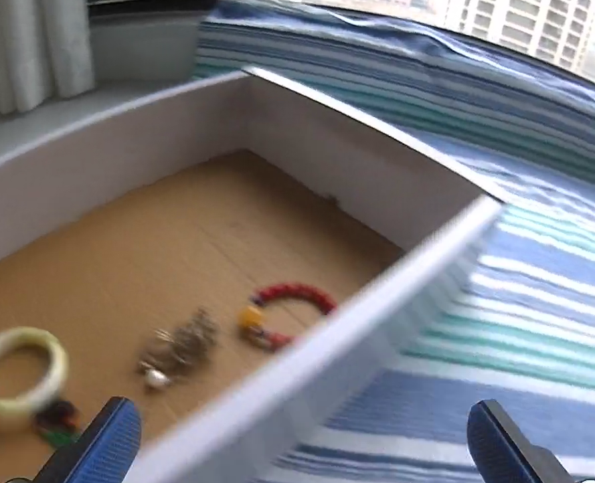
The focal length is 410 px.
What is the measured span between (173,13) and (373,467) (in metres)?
0.747

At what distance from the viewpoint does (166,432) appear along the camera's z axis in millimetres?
224

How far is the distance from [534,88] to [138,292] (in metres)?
0.587

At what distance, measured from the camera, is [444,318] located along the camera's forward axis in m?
0.314

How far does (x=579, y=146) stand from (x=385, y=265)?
0.447 meters

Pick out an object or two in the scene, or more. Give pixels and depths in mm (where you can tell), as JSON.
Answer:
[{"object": "brown cardboard floor", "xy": [249, 207], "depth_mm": 398}, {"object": "amber bead", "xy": [251, 318], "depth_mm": 286}, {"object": "pale green jade bangle", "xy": [19, 376]}]

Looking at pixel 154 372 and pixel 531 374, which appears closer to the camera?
pixel 154 372

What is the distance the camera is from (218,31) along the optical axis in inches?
22.64

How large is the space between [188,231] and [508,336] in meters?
0.294

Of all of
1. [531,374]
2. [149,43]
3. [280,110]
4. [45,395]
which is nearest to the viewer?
[45,395]

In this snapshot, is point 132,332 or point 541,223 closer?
point 132,332

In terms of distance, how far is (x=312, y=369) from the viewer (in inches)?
6.49

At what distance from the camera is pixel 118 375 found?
9.86 inches

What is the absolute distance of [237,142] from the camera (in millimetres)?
472

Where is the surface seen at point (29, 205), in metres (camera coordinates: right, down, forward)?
(-0.246, -0.040, 0.323)

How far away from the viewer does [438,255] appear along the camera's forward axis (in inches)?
8.84

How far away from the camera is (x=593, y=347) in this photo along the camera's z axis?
11.77 inches

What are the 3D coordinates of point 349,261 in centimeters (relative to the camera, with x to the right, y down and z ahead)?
(4.4, 1.7, 35.0)
